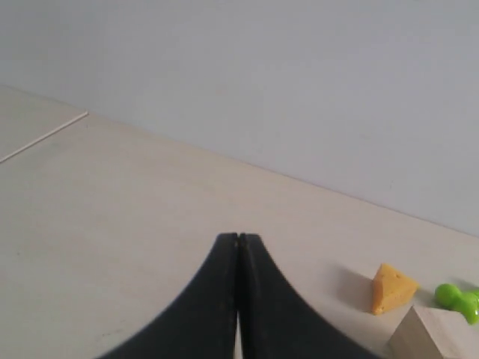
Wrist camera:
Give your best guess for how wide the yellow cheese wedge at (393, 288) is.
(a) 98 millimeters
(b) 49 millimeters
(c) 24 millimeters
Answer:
(b) 49 millimeters
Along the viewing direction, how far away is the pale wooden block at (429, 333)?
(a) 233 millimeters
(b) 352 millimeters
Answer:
(b) 352 millimeters
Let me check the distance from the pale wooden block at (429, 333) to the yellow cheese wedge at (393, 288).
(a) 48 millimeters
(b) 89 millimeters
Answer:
(b) 89 millimeters
